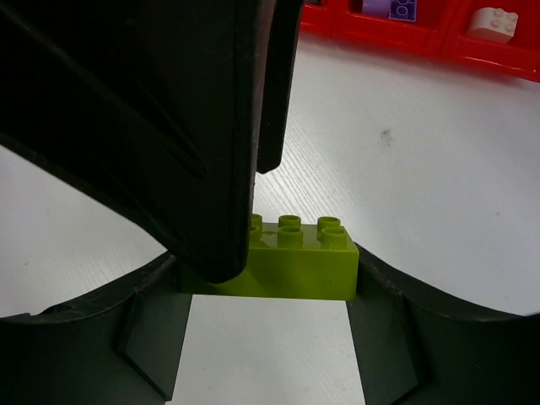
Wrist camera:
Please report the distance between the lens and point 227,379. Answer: 11.9 in, roughly.
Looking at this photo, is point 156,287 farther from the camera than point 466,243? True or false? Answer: false
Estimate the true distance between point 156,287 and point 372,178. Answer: Estimated: 11.9 in.
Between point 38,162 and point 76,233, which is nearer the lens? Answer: Point 38,162 sits closer.
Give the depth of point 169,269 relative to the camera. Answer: The depth is 4.3 in.
